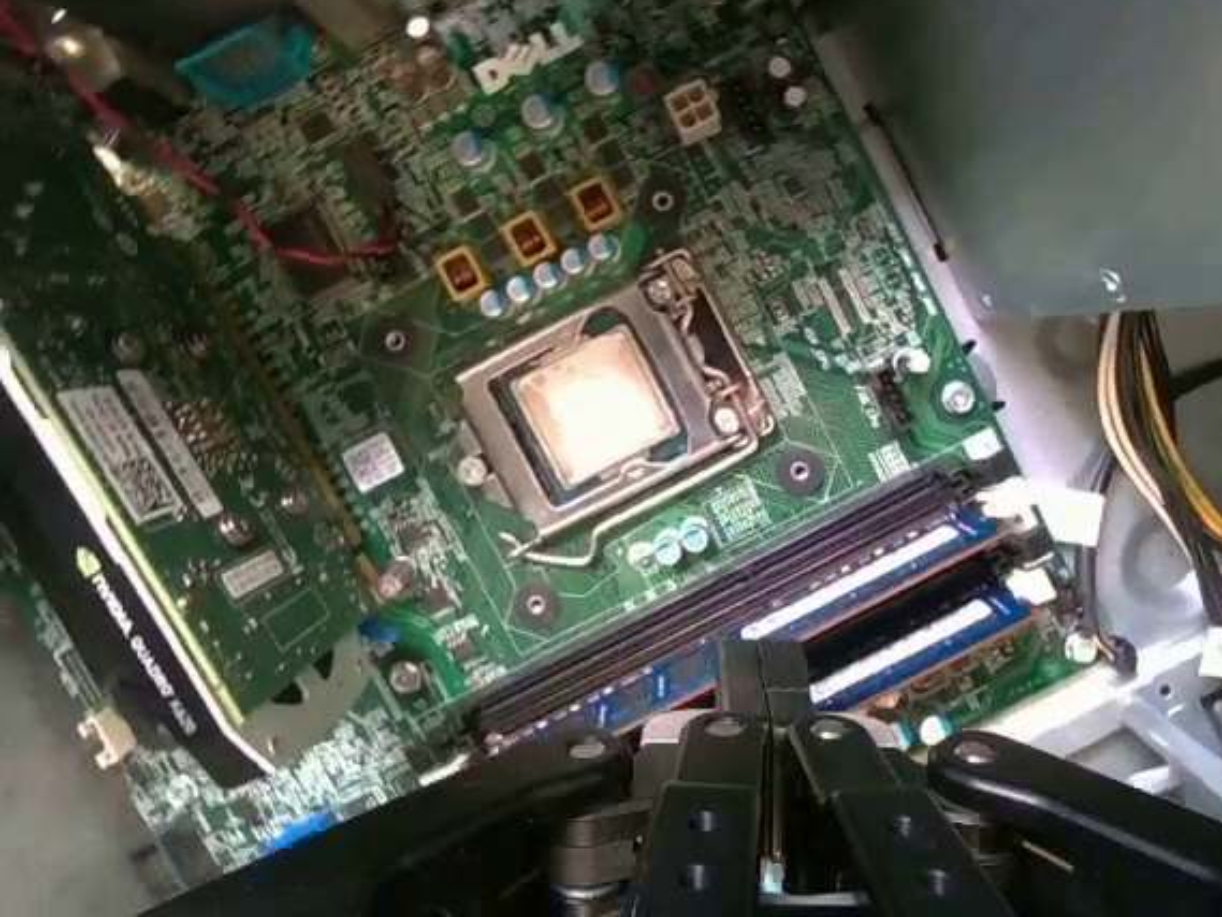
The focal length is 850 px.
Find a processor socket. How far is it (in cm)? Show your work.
Location: (623, 402)
Edge pixels: (490, 470), (733, 342)
Size in pixels = √((733 - 490)² + (470 - 342)²) = 275 px
Real size ≈ 6.8 cm
Depth = focal length · real size / size in pixels = 850 · 6.8 / 275 = 21.0 cm
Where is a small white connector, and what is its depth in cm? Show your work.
Location: (694, 112)
Edge pixels: (683, 85), (706, 138)
Size in pixels = √((706 - 683)² + (138 - 85)²) = 58 px
Real size ≈ 1.3 cm
Depth = focal length · real size / size in pixels = 850 · 1.3 / 58 = 19.1 cm
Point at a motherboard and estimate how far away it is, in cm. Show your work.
Location: (507, 364)
Edge pixels: (49, 648), (900, 226)
Size in pixels = √((900 - 49)² + (648 - 226)²) = 950 px
Real size ≈ 24.3 cm
Depth = focal length · real size / size in pixels = 850 · 24.3 / 950 = 21.7 cm
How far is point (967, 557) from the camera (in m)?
0.202
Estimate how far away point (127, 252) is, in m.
0.181
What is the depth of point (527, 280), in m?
0.209
